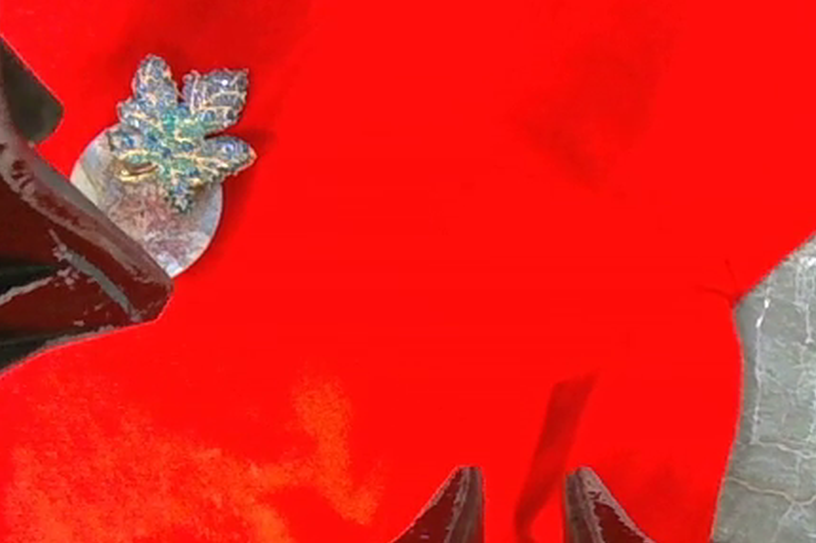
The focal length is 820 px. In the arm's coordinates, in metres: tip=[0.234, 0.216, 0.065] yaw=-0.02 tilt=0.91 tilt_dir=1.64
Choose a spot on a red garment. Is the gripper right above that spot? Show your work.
Red garment: at (577, 116)
Spot straight below the gripper: (547, 462)
Offset right in the image ~ 0.007 m
Offset up in the image ~ 0.085 m
Image right, in the arm's axes = (cos(yaw), sin(yaw)) = (cos(-0.02), sin(-0.02)) = (1.000, -0.020)
Image up, in the arm's axes = (-sin(yaw), cos(yaw)) = (0.020, 1.000)
Move = offset right * image right + offset up * image up = 0.007 * (1.000, -0.020) + 0.085 * (0.020, 1.000) = (0.009, 0.085) m
New position = tip + move = (0.234, 0.216) + (0.009, 0.085) = (0.243, 0.301) m
Length of the move = sqrt(0.009**2 + 0.085**2) = 0.085 m
Lined up (within 0.02 m)? 0.085 >= 0.02, so no
